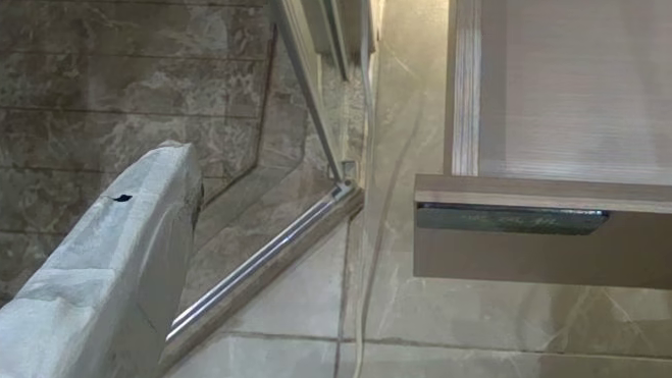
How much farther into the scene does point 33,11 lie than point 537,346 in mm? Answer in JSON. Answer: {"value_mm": 159}
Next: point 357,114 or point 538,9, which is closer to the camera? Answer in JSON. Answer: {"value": "point 538,9"}
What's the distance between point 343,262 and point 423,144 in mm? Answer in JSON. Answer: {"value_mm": 161}
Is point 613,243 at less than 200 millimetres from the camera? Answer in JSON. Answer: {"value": false}
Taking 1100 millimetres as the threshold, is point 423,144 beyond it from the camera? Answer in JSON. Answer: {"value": false}
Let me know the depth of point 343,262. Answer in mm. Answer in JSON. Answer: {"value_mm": 715}
